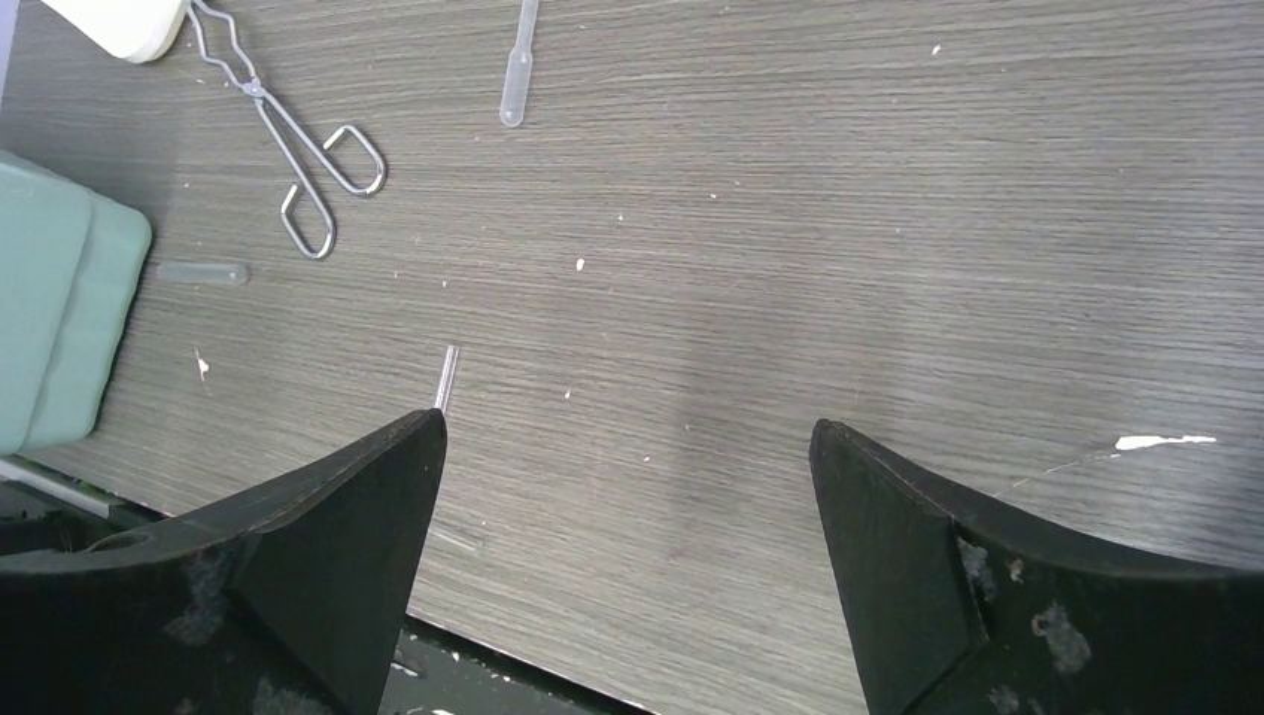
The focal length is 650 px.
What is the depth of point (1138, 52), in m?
0.23
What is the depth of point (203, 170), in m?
0.43
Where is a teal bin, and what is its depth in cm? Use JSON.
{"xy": [72, 237], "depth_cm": 39.3}
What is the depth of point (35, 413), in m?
0.41
